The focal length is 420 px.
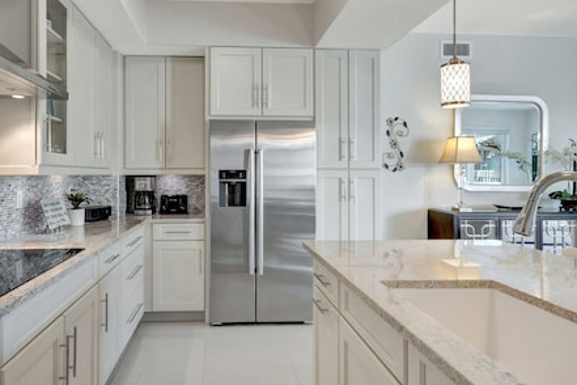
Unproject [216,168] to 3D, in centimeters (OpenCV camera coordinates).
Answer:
(-61, -21, 347)

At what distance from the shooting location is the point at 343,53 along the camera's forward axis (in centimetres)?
374

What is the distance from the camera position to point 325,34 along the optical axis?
3.31m

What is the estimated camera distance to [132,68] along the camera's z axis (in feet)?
12.0

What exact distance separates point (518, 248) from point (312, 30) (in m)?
2.34

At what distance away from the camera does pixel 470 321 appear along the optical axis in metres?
1.62

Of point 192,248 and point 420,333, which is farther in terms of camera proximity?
point 192,248

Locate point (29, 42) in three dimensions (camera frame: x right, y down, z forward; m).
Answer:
(-1.32, -0.76, 1.96)

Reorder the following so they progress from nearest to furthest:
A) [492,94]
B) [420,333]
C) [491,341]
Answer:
[420,333], [491,341], [492,94]

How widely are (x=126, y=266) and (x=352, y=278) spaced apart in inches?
73.5

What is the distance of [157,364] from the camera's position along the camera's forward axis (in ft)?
9.41

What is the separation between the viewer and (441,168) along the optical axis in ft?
14.8

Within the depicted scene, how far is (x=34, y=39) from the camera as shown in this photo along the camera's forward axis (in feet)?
6.44

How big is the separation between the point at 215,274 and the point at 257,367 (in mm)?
911

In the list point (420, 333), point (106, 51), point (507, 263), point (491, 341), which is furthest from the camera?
point (106, 51)

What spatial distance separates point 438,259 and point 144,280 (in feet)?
8.14

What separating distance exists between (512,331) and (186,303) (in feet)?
8.81

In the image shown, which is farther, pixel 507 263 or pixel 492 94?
pixel 492 94

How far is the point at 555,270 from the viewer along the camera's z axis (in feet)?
5.93

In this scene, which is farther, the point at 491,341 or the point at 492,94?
the point at 492,94

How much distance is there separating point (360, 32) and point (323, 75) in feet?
1.81

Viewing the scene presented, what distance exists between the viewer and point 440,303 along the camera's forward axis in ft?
5.23

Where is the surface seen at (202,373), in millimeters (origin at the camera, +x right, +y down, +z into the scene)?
(-568, 1164, 2766)
